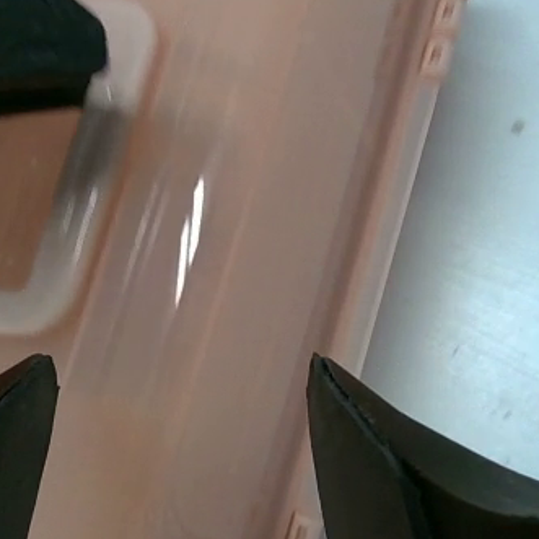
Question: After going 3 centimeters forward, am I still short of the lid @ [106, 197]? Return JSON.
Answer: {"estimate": true}

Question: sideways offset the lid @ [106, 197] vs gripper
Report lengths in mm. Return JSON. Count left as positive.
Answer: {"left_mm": 25}

